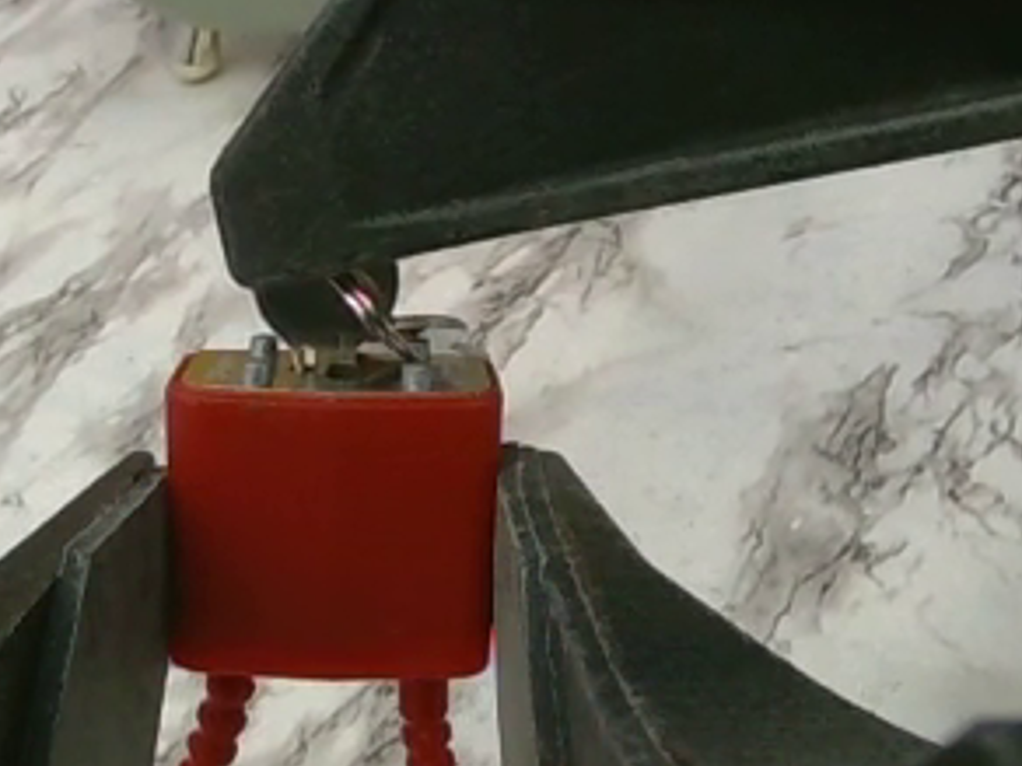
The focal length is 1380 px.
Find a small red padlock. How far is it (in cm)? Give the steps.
Location: (327, 477)
Edges: (336, 362), (336, 680)
Size in the image = 680 − 362 = 318 px
Real size ≈ 3.2 cm
Depth = focal length × real size / size in the image = 1380 × 3.2 / 318 = 13.9 cm
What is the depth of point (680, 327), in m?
0.417
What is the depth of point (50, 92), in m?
0.614
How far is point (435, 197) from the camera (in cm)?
12.7
